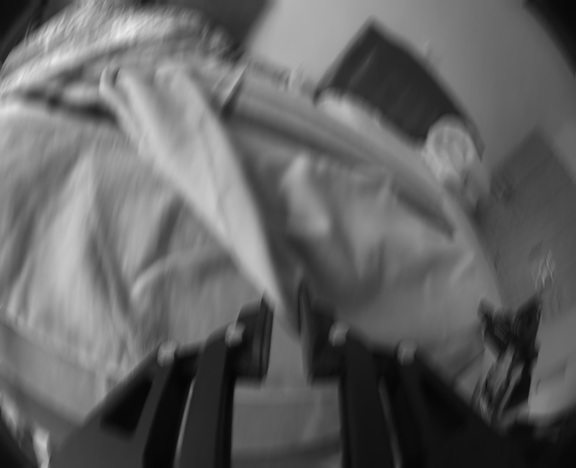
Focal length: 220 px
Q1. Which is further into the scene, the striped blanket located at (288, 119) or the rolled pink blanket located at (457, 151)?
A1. rolled pink blanket

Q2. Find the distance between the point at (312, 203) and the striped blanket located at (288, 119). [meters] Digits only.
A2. 0.198

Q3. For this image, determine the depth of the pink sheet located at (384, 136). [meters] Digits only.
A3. 1.059

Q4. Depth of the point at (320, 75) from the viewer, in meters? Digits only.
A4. 1.270

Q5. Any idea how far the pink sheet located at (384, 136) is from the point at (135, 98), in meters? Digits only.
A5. 1.184

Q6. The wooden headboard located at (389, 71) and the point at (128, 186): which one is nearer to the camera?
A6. point at (128, 186)

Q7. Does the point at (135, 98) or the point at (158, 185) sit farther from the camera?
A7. point at (135, 98)

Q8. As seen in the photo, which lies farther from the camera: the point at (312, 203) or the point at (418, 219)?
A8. point at (418, 219)

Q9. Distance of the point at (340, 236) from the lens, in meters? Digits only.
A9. 0.228

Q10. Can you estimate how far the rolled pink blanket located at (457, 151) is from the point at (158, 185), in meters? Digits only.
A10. 1.724

